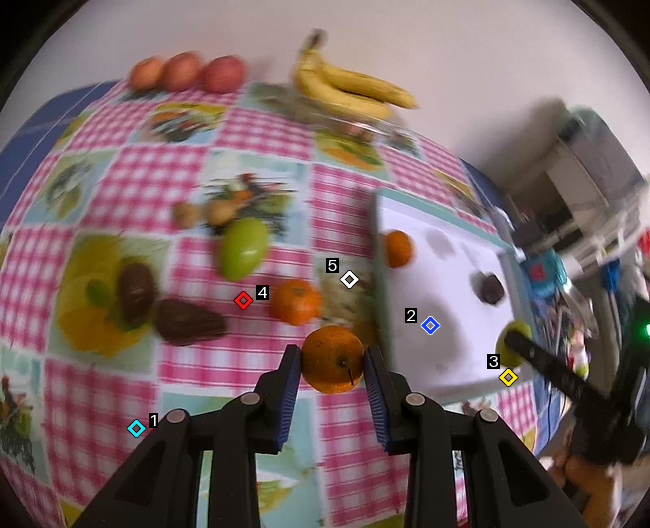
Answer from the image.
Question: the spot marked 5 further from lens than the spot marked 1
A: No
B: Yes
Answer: B

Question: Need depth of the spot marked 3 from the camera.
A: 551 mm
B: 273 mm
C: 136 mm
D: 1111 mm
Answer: B

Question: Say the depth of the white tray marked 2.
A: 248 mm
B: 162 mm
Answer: A

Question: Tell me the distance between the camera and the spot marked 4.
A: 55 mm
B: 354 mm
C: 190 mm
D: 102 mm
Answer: C

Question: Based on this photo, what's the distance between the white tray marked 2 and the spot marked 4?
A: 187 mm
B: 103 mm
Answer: A

